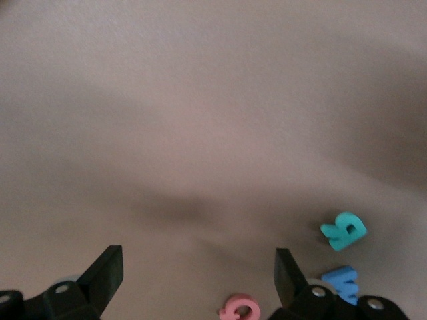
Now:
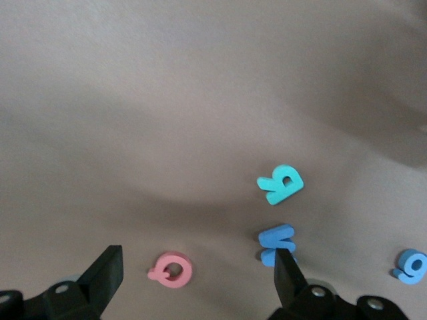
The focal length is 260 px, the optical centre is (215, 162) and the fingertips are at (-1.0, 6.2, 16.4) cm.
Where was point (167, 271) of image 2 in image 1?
[237, 313]
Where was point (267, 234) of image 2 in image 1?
[330, 276]
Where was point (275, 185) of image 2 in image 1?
[338, 232]
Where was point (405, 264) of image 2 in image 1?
out of view
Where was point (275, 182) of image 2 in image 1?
[339, 229]
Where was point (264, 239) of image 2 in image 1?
[327, 280]
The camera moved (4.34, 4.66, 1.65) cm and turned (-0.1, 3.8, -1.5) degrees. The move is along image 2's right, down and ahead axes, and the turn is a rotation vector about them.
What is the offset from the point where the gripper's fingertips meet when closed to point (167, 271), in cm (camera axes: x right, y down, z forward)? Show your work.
Match in image 1: (237, 313)
Lens distortion: small
Without the rotation = (237, 313) rotated by (0.1, -3.8, 1.5) degrees = (216, 312)
Disparity in x = 216 − 167 = 49 px
Pixels from centre = 216 − 215 = 1 px
Depth = (focal length × move right − pixels from centre × move ahead) ÷ disparity = (260 × 4.34 − 1 × 1.65) ÷ 49 = (1128.4 − 1.65) ÷ 49 = 1126.75 ÷ 49 = 23.0 cm
Right of the camera = (x − centre x) × depth ÷ focal length = (167 − 215) × 23.0 ÷ 260 = -4.2 cm
Down from the camera = (y − centre y) × depth ÷ focal length = (271 − 162) × 23.0 ÷ 260 = 9.6 cm
Offset = (right, down, depth) − fingertips = (-4.2, 9.6, 23.0) − (-1.0, 6.2, 16.4) = (-3.2, 3.4, 6.6) cm
Between the fingers? no
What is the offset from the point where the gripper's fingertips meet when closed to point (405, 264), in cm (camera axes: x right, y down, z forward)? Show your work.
Match in image 1: out of view, so can't triangulate
Depth ≈ 24.2 cm
Right of the camera ≈ 18.0 cm
Down from the camera ≈ 9.6 cm
Offset = (right, down, depth) − fingertips = (18.0, 9.6, 24.2) − (-1.0, 6.2, 16.4) = (19.0, 3.4, 7.8) cm
Between the fingers? no
